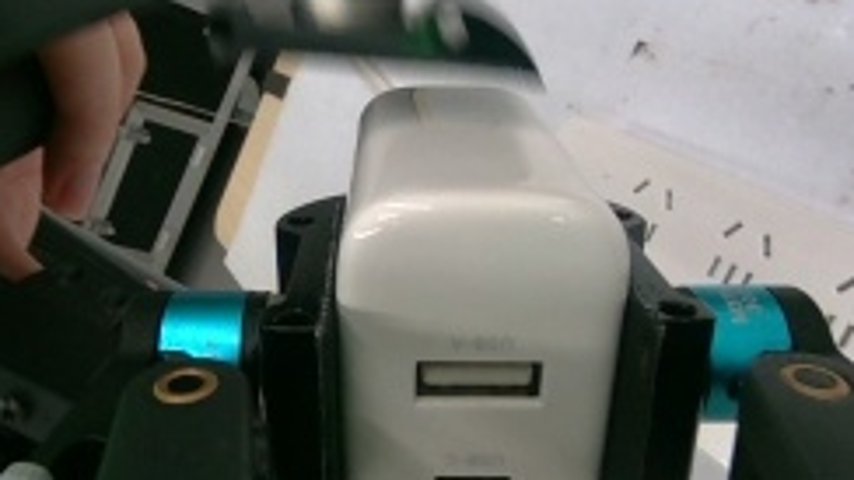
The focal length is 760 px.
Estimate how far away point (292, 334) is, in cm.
7.9
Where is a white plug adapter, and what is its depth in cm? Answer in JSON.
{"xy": [484, 240], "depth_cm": 7.9}
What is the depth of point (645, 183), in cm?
29.4
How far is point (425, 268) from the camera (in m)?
0.08
